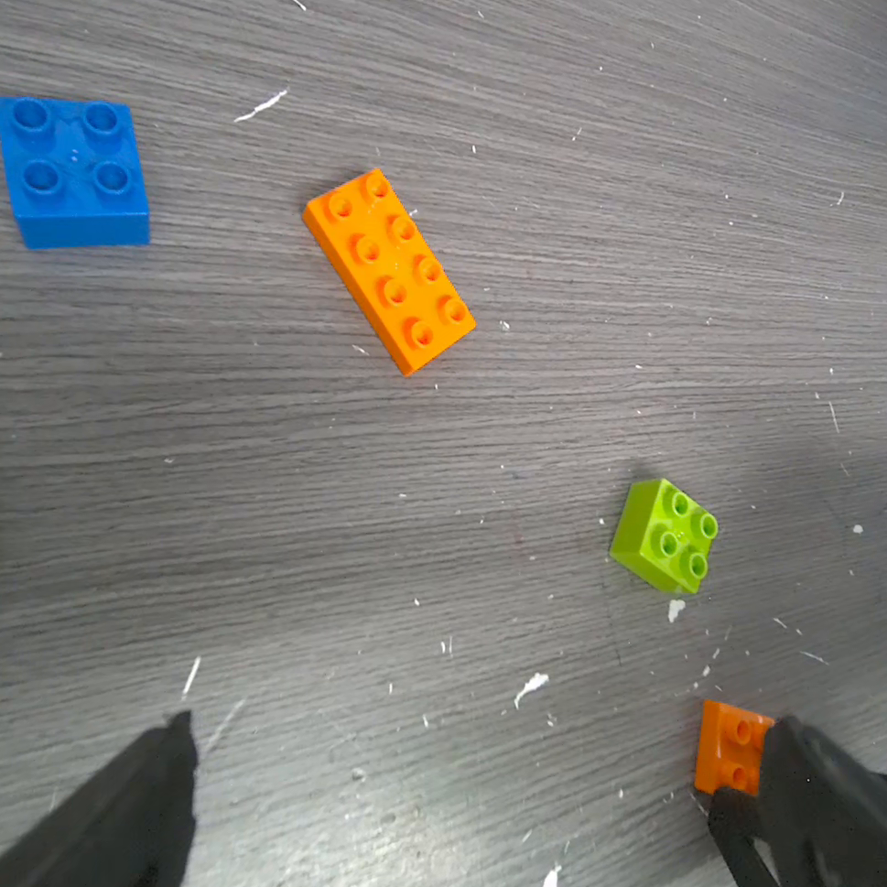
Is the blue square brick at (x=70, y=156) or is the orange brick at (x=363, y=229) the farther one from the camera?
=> orange brick
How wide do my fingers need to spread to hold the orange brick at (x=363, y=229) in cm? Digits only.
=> 3.3
